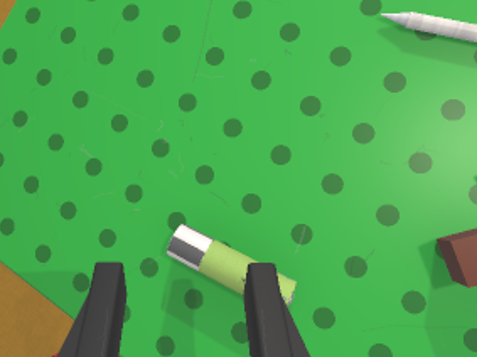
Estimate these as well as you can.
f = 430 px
**Question:** The battery: nearer than 4 inches to the end effector's fingertips? Yes or no?
**Answer:** yes

**Question:** left or right to line up w/ point [240, 356]?
**Answer:** right

**Question:** Along the gripper's pointing direction, how far is the fingertip plane from point [240, 356]? Say it as you would aloud.
**Answer:** one inch

